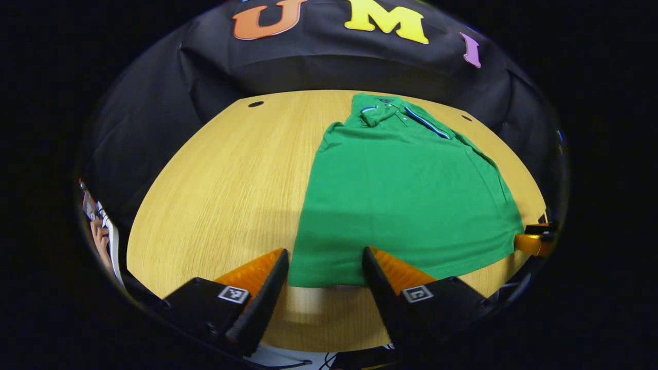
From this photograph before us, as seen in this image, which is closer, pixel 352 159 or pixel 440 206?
pixel 440 206

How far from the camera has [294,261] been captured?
0.135 m

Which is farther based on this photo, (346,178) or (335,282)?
(346,178)

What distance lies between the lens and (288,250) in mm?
142

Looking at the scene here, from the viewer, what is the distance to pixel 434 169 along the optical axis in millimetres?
203

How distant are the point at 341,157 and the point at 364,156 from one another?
3.2 cm

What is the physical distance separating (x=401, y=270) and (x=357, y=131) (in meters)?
0.235

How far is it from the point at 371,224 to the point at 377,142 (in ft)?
0.510

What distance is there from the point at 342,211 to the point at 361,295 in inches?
3.82

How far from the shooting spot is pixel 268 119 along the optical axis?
33.4cm

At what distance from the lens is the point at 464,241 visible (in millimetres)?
130

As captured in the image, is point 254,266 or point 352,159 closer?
point 254,266

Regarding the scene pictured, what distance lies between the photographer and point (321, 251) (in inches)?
5.61

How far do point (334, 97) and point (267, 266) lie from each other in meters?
0.513

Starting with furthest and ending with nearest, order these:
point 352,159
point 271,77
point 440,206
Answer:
point 271,77
point 352,159
point 440,206

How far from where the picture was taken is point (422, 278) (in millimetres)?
81

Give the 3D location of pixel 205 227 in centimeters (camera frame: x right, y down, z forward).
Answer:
(-14.8, 5.3, 15.3)

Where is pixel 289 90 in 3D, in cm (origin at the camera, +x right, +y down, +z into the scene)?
(-15.0, -43.2, 51.6)

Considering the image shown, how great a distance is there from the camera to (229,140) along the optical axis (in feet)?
0.924

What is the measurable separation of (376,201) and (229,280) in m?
0.162

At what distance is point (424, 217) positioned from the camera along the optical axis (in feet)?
0.516

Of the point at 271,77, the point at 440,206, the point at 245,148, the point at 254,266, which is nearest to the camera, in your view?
the point at 254,266

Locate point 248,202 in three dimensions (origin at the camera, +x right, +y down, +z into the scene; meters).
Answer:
(-0.096, 0.018, 0.180)
